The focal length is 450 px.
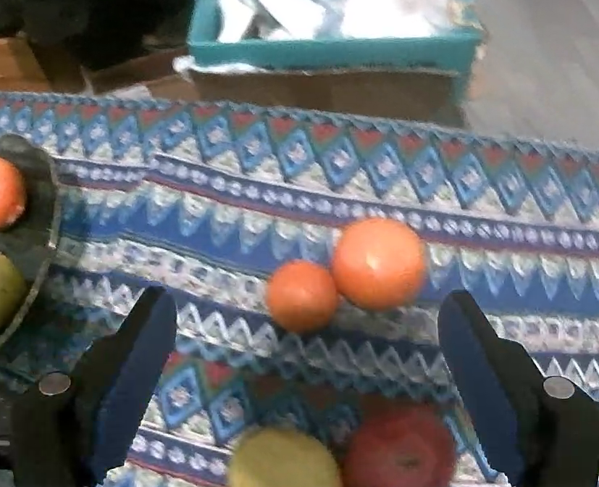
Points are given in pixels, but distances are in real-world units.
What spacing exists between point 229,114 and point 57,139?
0.189m

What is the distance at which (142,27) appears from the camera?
2.651ft

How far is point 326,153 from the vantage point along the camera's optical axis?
1.175 feet

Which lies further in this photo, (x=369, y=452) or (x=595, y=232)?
(x=595, y=232)

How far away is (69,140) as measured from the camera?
0.396 metres

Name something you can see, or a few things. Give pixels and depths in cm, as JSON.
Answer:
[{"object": "red apple", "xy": [399, 461], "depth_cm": 22.0}, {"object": "patterned tabletop", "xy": [579, 236], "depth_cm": 32.1}]

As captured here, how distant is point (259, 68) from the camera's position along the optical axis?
49.4cm

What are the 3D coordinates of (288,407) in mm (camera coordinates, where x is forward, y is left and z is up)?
(288, 7, -111)

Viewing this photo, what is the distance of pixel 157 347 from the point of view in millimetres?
104

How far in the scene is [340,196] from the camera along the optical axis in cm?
35.0

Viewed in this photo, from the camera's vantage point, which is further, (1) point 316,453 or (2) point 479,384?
(1) point 316,453

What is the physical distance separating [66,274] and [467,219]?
33.1 centimetres

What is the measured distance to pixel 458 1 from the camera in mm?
416

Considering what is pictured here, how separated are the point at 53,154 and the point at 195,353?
25.8 centimetres

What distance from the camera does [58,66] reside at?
2.737 feet

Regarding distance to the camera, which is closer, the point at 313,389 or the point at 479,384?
the point at 479,384

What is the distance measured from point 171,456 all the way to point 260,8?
52.3 cm

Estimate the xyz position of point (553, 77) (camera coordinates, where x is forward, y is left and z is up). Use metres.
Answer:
(0.894, -0.614, 0.380)
